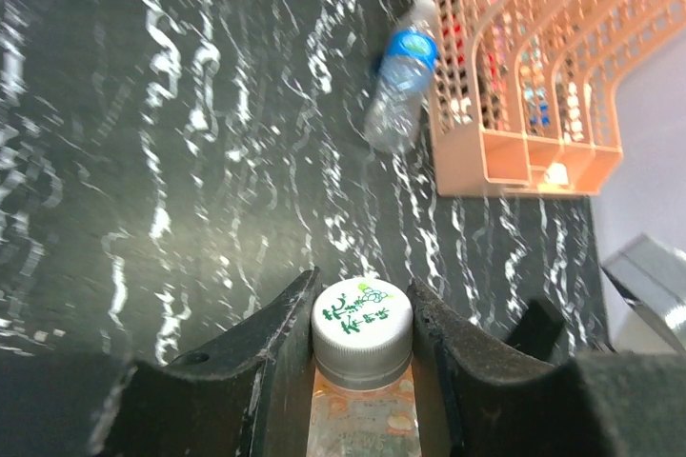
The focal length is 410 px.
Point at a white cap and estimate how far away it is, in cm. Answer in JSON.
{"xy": [360, 311], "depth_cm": 11.9}
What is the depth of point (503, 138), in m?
0.523
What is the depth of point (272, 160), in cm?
44.7
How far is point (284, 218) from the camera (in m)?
0.446
